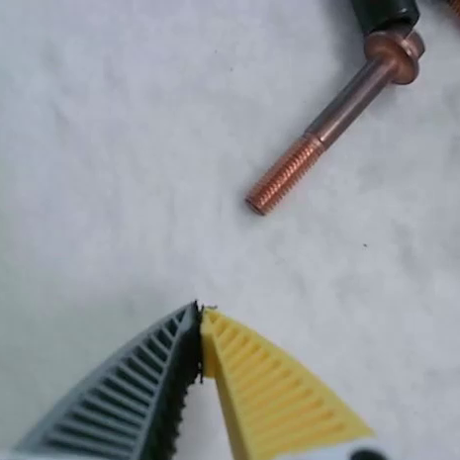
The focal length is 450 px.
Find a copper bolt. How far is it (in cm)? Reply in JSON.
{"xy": [393, 49], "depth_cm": 14.1}
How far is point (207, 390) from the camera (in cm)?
13.5
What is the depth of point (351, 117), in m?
0.143
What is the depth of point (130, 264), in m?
0.144
